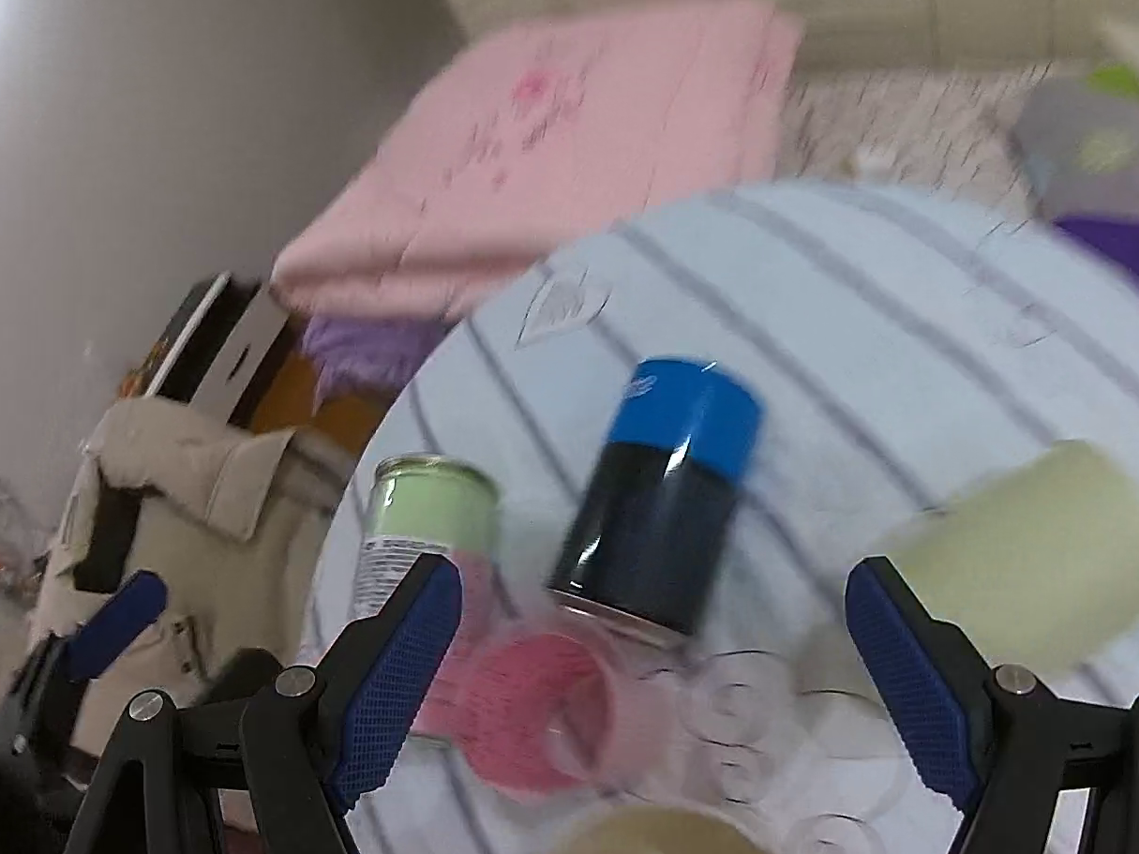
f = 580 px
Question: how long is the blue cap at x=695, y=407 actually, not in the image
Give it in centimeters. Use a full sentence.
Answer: The overall length of the blue cap at x=695, y=407 works out to 5.9 cm.

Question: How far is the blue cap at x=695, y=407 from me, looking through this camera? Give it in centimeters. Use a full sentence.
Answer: The estimated depth of the blue cap at x=695, y=407 from the camera is 23.2 cm.

